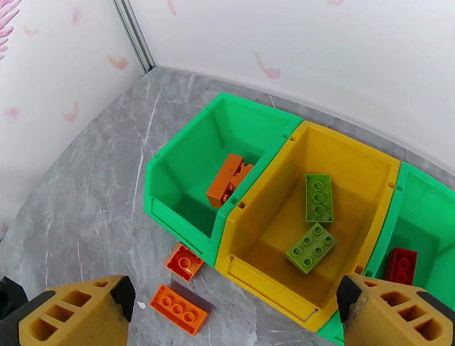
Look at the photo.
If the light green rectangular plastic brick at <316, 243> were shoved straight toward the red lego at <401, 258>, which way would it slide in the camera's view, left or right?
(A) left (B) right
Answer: B
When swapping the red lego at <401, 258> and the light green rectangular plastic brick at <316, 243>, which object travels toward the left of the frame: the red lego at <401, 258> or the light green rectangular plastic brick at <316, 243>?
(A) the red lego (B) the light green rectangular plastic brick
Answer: A
